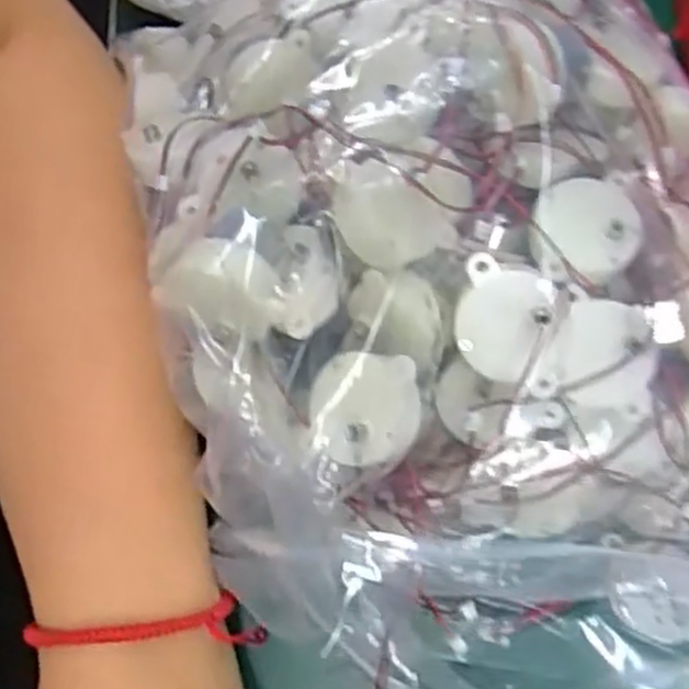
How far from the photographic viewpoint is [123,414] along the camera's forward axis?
0.271 metres

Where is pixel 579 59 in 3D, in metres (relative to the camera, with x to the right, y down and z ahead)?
(0.070, -0.085, 0.233)

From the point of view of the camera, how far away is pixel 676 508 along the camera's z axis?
259 mm

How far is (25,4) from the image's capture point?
0.280m

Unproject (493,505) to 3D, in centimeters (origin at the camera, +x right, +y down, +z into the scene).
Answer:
(4.6, 4.7, 25.9)

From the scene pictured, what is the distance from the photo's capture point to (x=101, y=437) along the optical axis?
0.895 feet

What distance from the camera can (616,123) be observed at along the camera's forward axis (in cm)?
25.5

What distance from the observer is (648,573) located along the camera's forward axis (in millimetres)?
271

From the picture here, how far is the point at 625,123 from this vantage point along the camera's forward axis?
0.254 meters

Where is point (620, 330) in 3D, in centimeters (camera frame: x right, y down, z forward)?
(8.1, -0.5, 23.9)

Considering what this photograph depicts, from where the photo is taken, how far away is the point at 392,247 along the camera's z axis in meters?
0.235

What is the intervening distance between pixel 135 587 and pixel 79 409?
60 millimetres

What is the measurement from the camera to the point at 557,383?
0.777ft
